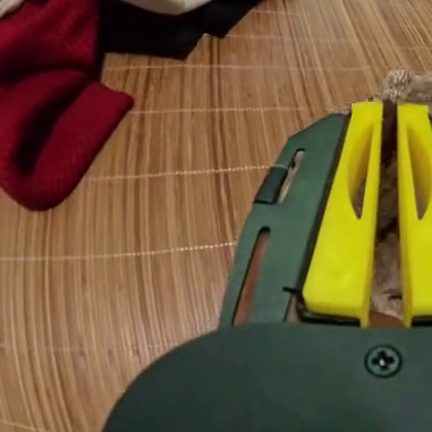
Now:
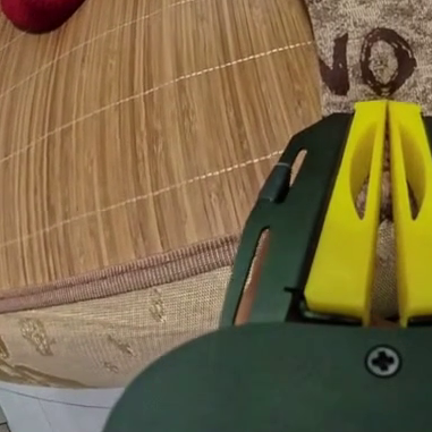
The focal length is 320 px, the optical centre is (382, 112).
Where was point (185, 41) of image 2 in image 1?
[205, 301]
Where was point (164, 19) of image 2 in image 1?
[177, 267]
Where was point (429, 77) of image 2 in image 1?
hidden
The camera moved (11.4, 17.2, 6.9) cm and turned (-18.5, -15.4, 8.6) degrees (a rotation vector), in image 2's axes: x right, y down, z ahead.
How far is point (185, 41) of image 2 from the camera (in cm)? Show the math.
In image 1: (205, 301)
Lens distortion: too large to triangulate
Depth by eye ≈ 26.2 cm
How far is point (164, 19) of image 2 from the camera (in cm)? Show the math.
In image 1: (177, 267)
Lens distortion: too large to triangulate
Depth by eye ≈ 27.0 cm
